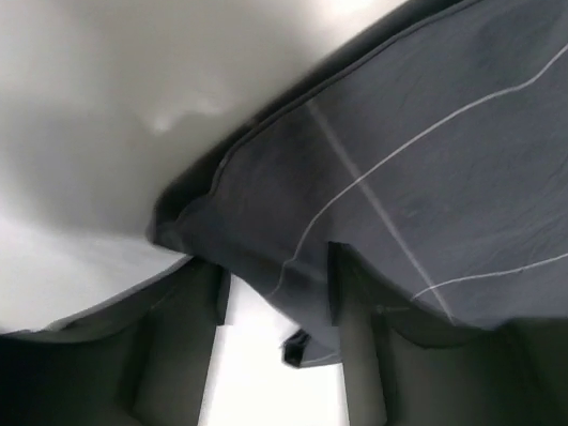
**Question:** What's the range from the camera to the surface at (326, 75)?
A. 7.0 centimetres B. 11.5 centimetres
**Answer:** B. 11.5 centimetres

**Question:** What's the range from the camera to the surface at (385, 34)?
A. 17.4 centimetres B. 11.0 centimetres
**Answer:** B. 11.0 centimetres

**Question:** What's the range from the camera to the surface at (70, 242)?
A. 6.0 centimetres B. 12.4 centimetres
**Answer:** B. 12.4 centimetres

**Question:** What's the range from the camera to the surface at (271, 366)?
A. 24.4 centimetres B. 8.1 centimetres C. 16.8 centimetres D. 11.6 centimetres
**Answer:** A. 24.4 centimetres

**Question:** What's the range from the camera to the surface at (261, 316)?
A. 10.9 centimetres B. 19.8 centimetres
**Answer:** B. 19.8 centimetres

